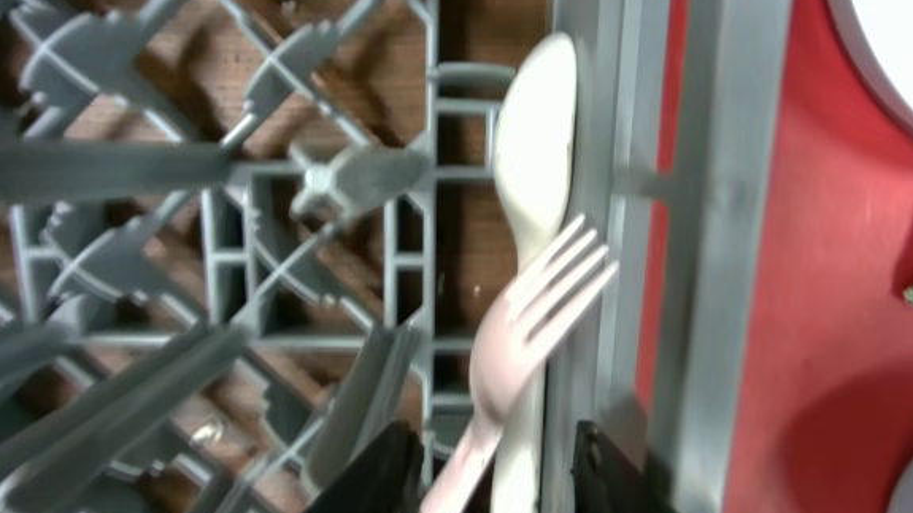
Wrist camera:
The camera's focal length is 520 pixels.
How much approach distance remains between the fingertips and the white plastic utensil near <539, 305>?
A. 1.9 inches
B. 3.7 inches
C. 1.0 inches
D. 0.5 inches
C
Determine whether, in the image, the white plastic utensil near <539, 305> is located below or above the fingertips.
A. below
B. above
B
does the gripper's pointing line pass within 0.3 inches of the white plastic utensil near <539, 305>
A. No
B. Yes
A
